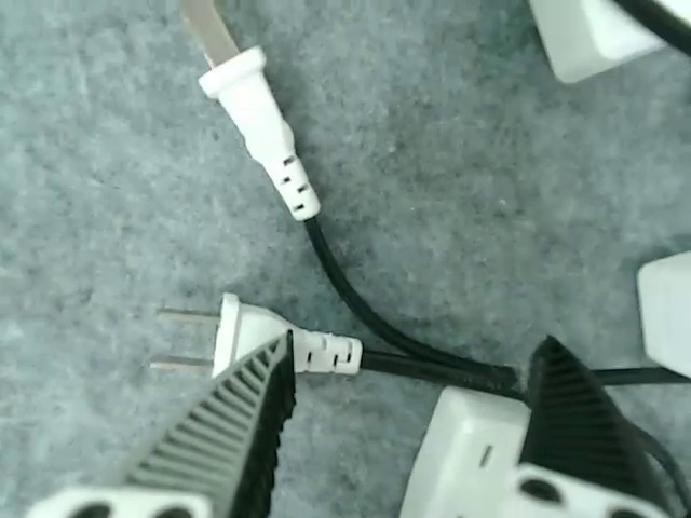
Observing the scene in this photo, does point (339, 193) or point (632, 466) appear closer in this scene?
point (632, 466)

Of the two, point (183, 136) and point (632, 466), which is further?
point (183, 136)

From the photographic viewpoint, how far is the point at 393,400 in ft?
0.427

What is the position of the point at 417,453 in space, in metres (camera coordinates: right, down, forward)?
(0.023, 0.055, 0.137)

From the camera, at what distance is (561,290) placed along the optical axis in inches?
4.78

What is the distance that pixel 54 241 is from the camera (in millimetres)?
115

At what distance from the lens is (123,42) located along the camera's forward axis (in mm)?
102

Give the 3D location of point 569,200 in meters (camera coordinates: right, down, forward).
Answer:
(0.054, -0.013, 0.114)

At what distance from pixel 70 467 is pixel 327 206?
3.94 inches

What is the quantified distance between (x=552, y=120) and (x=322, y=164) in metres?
0.052

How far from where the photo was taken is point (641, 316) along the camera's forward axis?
0.124 meters

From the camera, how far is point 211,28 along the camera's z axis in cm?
9.6

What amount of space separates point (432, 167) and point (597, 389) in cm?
5.6

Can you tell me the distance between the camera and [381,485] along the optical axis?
0.463ft

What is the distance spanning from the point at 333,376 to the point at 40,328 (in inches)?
2.90

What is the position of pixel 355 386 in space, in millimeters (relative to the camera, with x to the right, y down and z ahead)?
(5, 34, 128)

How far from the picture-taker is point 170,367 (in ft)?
0.411

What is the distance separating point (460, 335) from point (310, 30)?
3.17 inches

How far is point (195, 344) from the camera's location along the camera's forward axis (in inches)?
4.92

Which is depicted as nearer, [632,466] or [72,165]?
[632,466]

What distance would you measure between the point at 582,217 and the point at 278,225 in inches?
2.80
